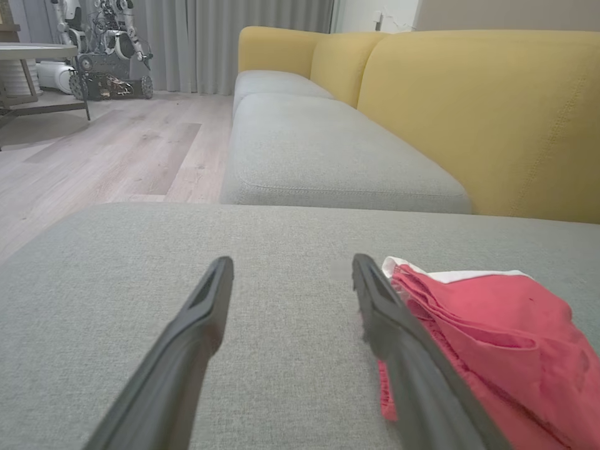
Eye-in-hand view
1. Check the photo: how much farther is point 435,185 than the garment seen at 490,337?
0.52 metres
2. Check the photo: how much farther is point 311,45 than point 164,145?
0.78 metres
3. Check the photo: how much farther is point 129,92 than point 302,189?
2.16 metres
